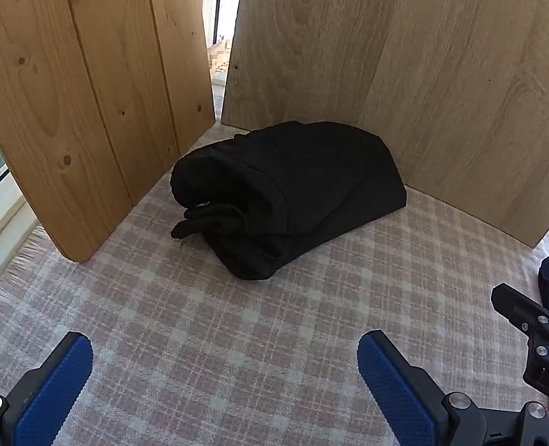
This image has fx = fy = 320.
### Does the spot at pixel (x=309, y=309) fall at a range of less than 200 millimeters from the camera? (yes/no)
No

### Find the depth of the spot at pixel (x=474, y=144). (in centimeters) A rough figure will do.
About 35 centimeters

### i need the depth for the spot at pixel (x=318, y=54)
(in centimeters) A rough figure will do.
About 34 centimeters

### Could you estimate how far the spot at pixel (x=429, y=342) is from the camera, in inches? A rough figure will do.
About 11 inches

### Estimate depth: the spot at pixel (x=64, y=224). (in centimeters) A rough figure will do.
About 22 centimeters

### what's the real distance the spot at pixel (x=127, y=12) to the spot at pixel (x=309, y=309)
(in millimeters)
About 309 millimeters

